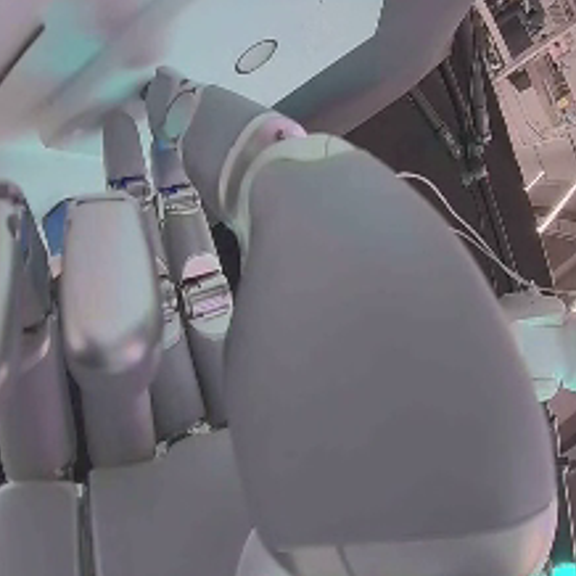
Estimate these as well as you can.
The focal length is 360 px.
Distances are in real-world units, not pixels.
The distance separating pixel (x=540, y=19) and pixel (x=91, y=151) is roughly 368.1 cm.
The camera is separated from pixel (x=239, y=25) by 12.1 cm.
The direct distance between pixel (x=450, y=191) and pixel (x=54, y=133) works out to 69.9 cm.
A straight line from pixel (x=239, y=25) to pixel (x=466, y=215) would be 66.6 cm long.
The distance between the camera and pixel (x=450, y=191) comes out to 66.1 cm.
Looking at pixel (x=54, y=133) and pixel (x=466, y=215), the camera sits closer to pixel (x=54, y=133).
Measured from the camera, pixel (x=91, y=151) is 13.6 cm away.
